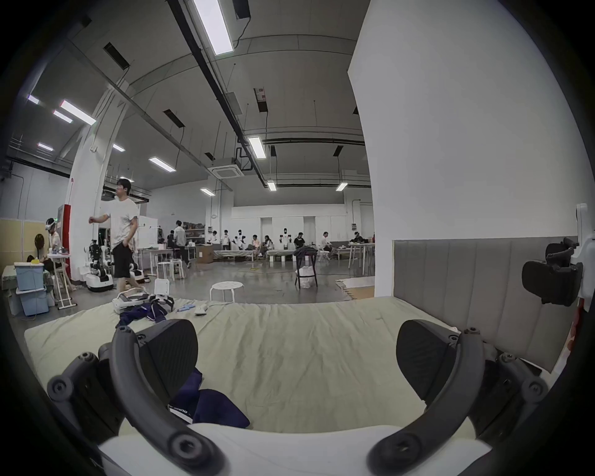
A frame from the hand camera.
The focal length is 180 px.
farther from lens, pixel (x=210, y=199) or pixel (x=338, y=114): Pixel (x=210, y=199).
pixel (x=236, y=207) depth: 7.55 metres.
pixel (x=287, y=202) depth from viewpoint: 7.64 metres.
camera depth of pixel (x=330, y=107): 4.74 metres.
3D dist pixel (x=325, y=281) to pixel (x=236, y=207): 5.57 metres.
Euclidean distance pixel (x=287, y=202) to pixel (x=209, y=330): 7.27 metres.
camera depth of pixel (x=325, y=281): 3.74 metres.
